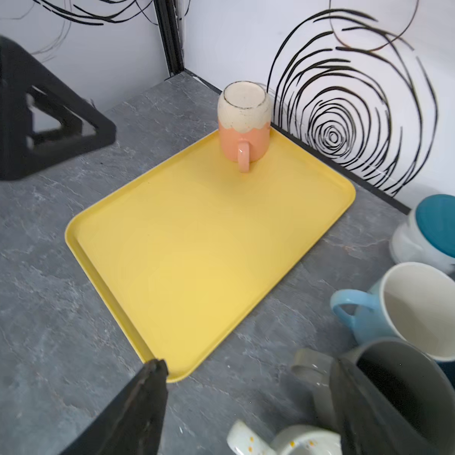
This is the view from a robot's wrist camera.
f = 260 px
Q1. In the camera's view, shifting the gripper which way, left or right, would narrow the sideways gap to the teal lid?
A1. Right.

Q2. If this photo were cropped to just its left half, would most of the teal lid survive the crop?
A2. No.

